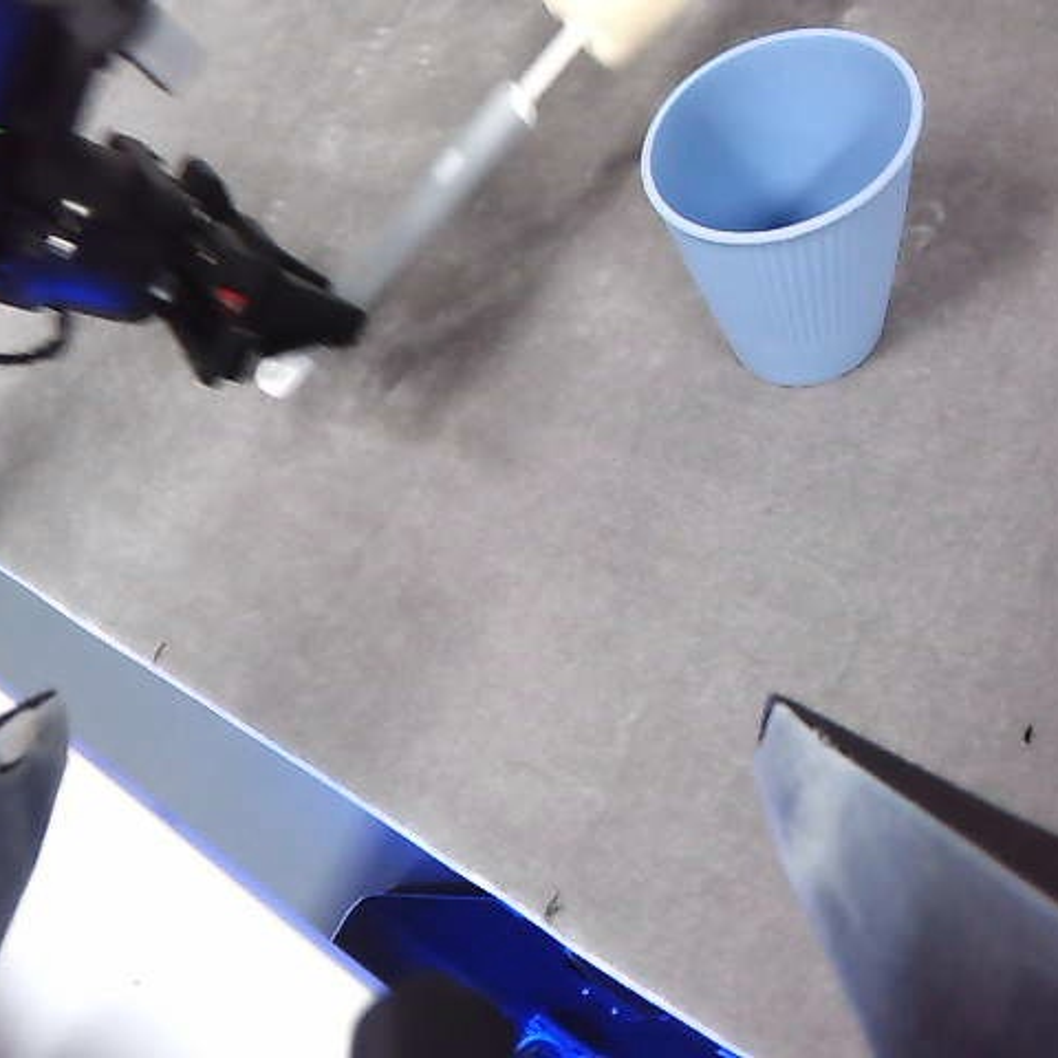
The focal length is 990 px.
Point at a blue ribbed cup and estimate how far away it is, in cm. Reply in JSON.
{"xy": [776, 155], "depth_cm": 34.8}
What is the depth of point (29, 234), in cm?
32.6
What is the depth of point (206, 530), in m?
0.478
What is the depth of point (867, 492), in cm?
35.5
